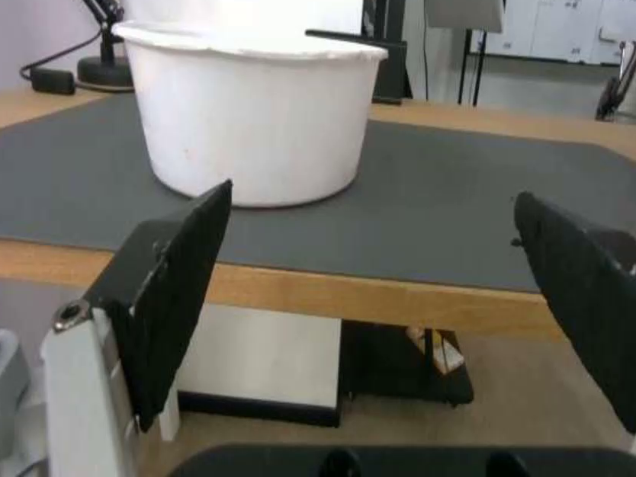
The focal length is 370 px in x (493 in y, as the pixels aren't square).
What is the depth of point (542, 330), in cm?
25.1
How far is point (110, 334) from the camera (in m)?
0.079
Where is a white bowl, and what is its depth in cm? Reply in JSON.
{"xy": [266, 112], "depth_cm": 26.5}
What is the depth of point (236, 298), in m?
0.251
